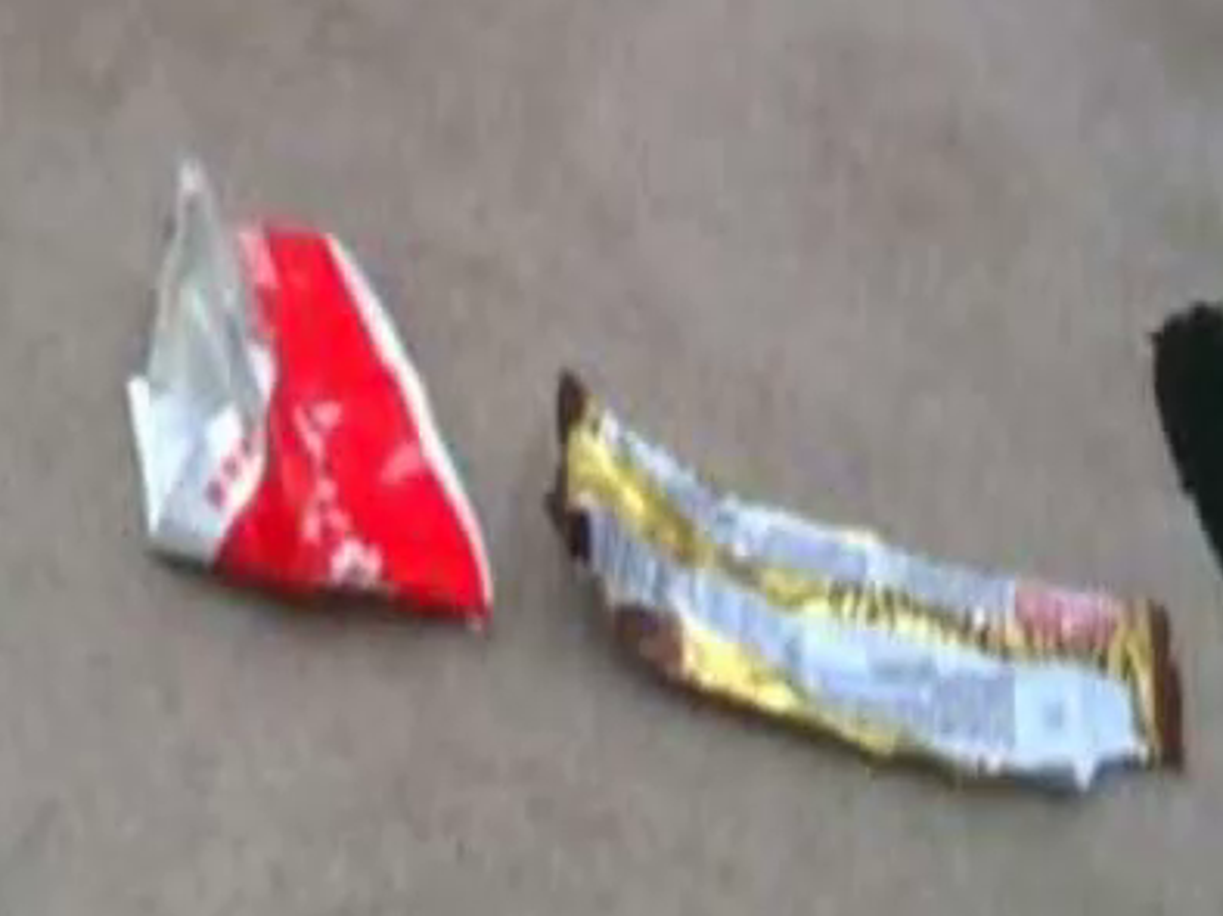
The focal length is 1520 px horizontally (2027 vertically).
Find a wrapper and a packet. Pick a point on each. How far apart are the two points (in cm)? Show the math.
Wrapper: pixel (858, 631), depth ≈ 46.7 cm
Packet: pixel (315, 436), depth ≈ 48.1 cm
Gap in the image plane ≈ 17.4 cm
Depth gap = 48.1 - 46.7 = 1.4 cm
Straight-line distance = sqrt(gap in the image plane^2 + depth gap^2) = sqrt(17.4^2 + 1.4^2) = 17.5 cm
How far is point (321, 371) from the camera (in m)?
0.51
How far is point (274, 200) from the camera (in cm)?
61.1
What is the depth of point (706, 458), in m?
0.53
